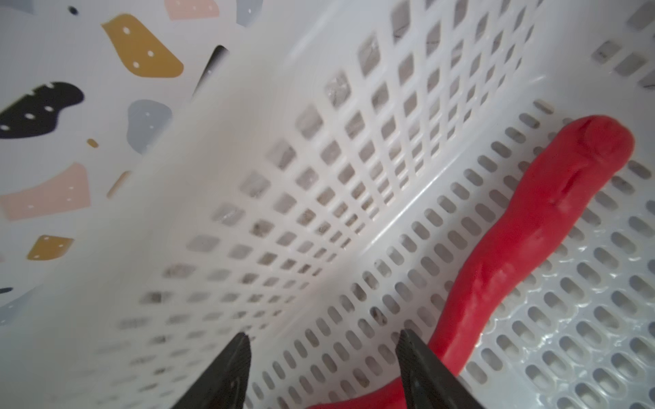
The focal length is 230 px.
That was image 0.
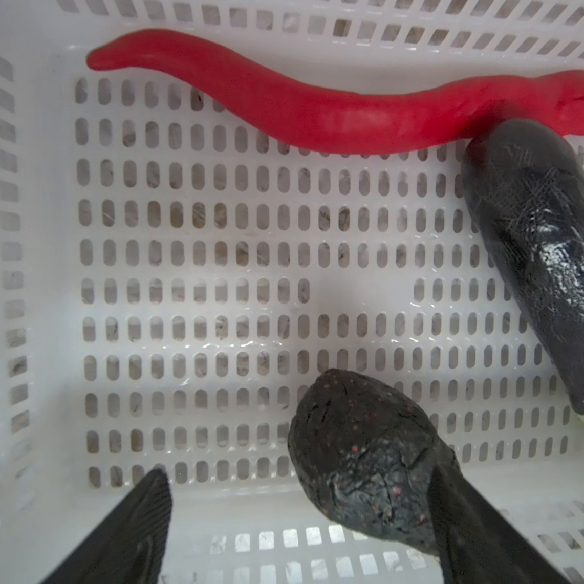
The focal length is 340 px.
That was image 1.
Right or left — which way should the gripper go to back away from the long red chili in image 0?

Left

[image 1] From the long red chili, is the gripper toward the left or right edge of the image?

Left

